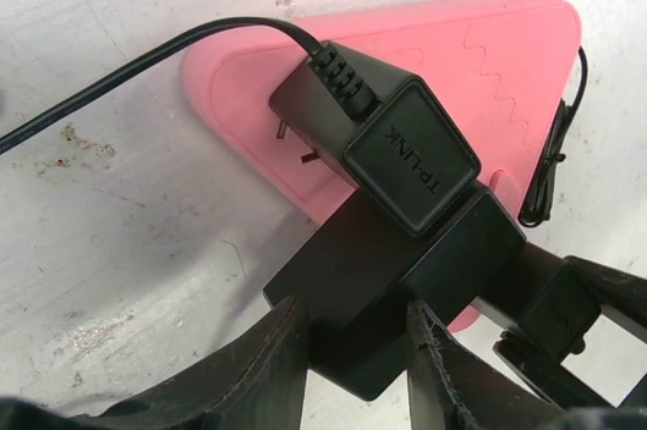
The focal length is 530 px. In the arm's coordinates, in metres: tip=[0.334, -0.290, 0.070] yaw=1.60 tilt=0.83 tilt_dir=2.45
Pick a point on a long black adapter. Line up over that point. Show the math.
Long black adapter: pixel (421, 237)
Going straight down, the gripper lands at: (355, 309)
Gap right in the image ≈ 0.016 m
Gap up in the image ≈ 0.022 m
Image right, in the arm's axes = (cos(yaw), sin(yaw)) = (cos(1.60), sin(1.60)) = (-0.029, 1.000)
Image up, in the arm's axes = (-sin(yaw), cos(yaw)) = (-1.000, -0.029)
Move = gap right · image right + gap up · image up = 0.016 · (-0.029, 1.000) + 0.022 · (-1.000, -0.029) = (-0.022, 0.015) m
New position = tip + move = (0.334, -0.290) + (-0.022, 0.015) = (0.312, -0.275) m
Length of the move = √((-0.022)² + 0.015²) = 0.027 m
Lined up before moving (within 0.02 m)? 0.027 ≥ 0.02, so no
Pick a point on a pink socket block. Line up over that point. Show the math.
Pink socket block: pixel (489, 44)
Going straight down, the gripper lands at: (355, 309)
Gap right in the image ≈ 0.065 m
Gap up in the image ≈ 0.074 m
Image right, in the arm's axes = (cos(yaw), sin(yaw)) = (cos(1.60), sin(1.60)) = (-0.029, 1.000)
Image up, in the arm's axes = (-sin(yaw), cos(yaw)) = (-1.000, -0.029)
Move = gap right · image right + gap up · image up = 0.065 · (-0.029, 1.000) + 0.074 · (-1.000, -0.029) = (-0.076, 0.063) m
New position = tip + move = (0.334, -0.290) + (-0.076, 0.063) = (0.258, -0.227) m
Length of the move = √((-0.076)² + 0.063²) = 0.099 m
Lined up before moving (within 0.02 m)? 0.099 ≥ 0.02, so no
